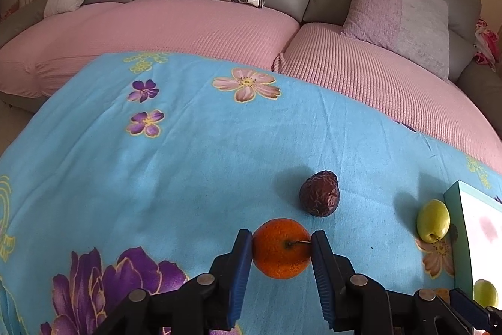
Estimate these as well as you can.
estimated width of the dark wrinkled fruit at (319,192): 3 centimetres
